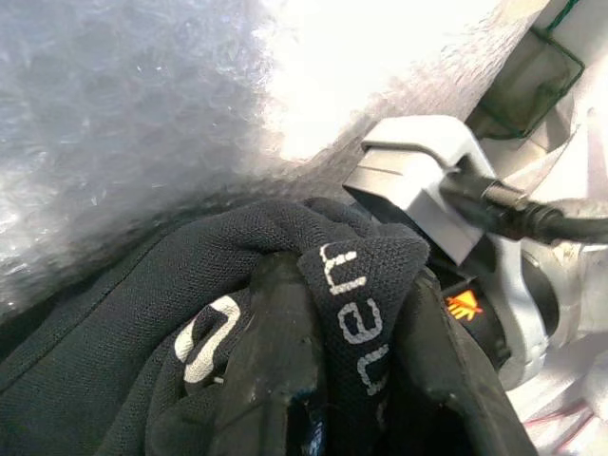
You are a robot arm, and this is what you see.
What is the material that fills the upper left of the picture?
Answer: Silvery bubble wrap
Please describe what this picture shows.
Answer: A gripper's dark fingers hold a bunched piece of black fabric with pale lettering in front of a silvery bubble-textured sheet, with a white and black device to the right.
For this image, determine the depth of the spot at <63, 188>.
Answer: I'd say 8.2 centimetres.
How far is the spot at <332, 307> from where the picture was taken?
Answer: Approximately 6.6 centimetres.
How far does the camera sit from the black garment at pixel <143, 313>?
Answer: The depth is 9.7 centimetres.
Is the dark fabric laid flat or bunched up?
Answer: The dark fabric is bunched up.
